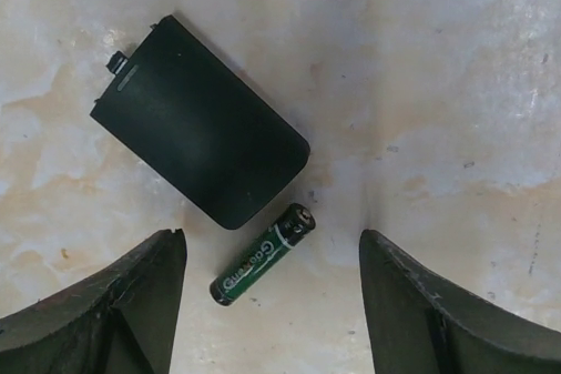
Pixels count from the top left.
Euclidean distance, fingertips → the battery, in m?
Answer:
Distance from the fingertips to the battery: 0.006 metres.
